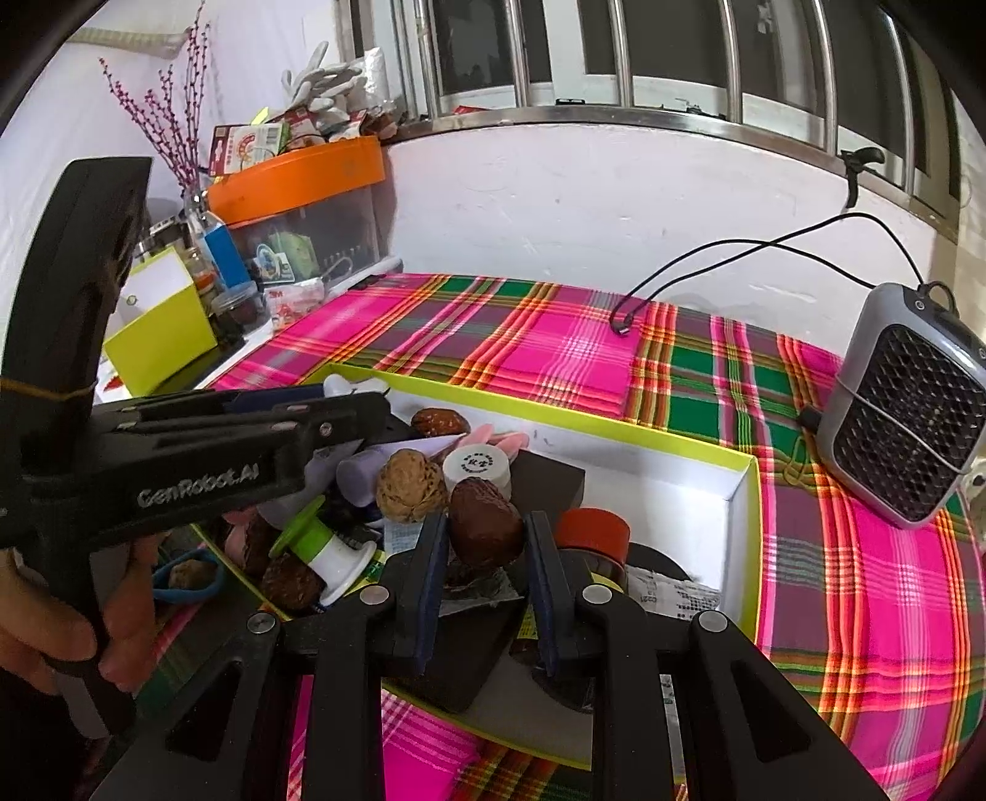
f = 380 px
**Question:** With the gripper fingers opening to 0.01 metres, is the walnut narrow enough to fit between them? Answer yes or no.
**Answer:** No.

**Question:** Given that the lime-rimmed white box @ column 749, row 512 won't move, must the white round cap @ column 476, row 466 go left or right to reach it?
**Answer:** right

**Question:** The lime-rimmed white box @ column 749, row 512 is the destination. Which way should the dark brown date be pushed: left or right?
**Answer:** right

**Question:** what's the camera-frame offset from the green-and-white spool @ column 324, row 552 to the red-capped bottle @ column 592, row 533 (left/right, up/down, forward/back)? I need it in m. Use signs: + is left and up and forward.
**Answer:** -0.097, 0.010, -0.004

**Question:** Compared with the lime-rimmed white box @ column 749, row 512, is the walnut on the right or the left in the picture?
**Answer:** left

